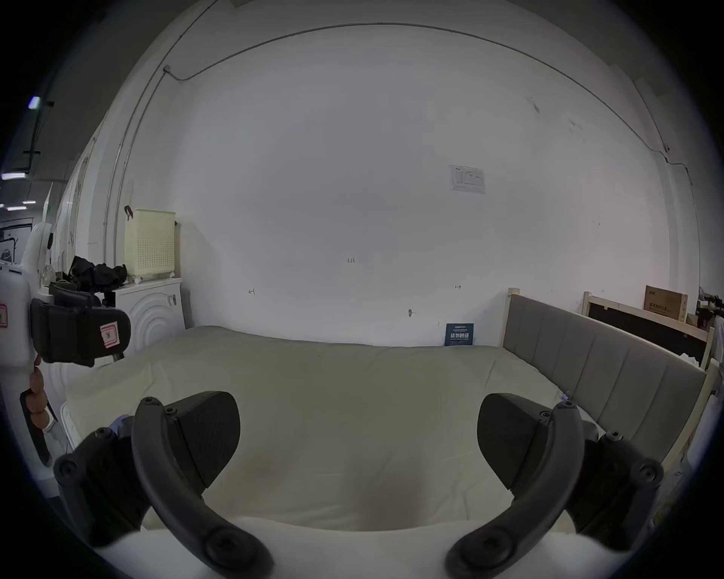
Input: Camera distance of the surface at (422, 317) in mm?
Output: 1190 millimetres.
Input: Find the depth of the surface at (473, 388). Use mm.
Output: 691 millimetres.
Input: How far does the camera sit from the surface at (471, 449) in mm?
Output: 412 millimetres.
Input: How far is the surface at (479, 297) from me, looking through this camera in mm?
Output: 1145 millimetres.
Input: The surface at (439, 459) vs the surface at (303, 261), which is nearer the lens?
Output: The surface at (439, 459).
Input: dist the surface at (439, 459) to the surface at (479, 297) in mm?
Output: 975 millimetres.
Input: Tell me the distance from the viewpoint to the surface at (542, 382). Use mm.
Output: 591 millimetres.
